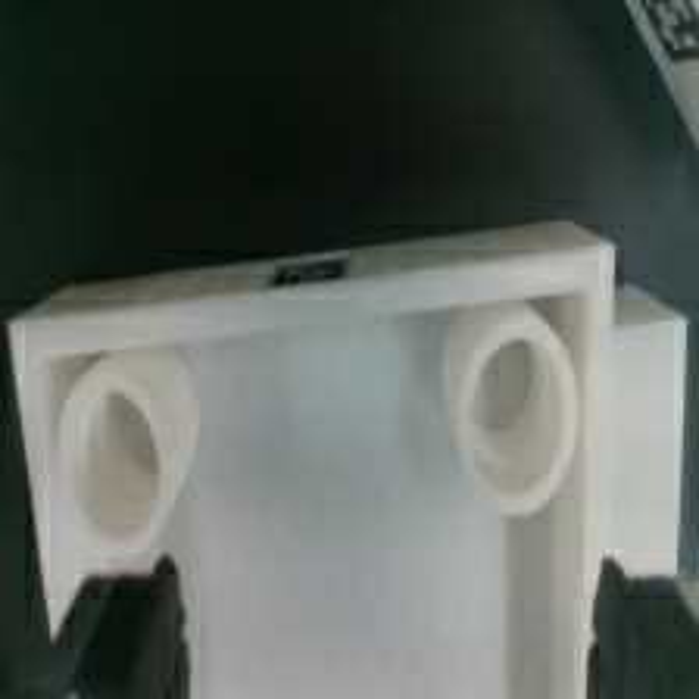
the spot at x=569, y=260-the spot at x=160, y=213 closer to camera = the spot at x=569, y=260
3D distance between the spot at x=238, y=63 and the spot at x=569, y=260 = 0.101 m
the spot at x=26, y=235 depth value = 0.160 m
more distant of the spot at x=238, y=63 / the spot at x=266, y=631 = the spot at x=266, y=631
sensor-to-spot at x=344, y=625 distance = 0.176 m
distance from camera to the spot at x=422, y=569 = 0.172 m
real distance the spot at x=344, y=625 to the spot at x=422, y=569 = 0.030 m
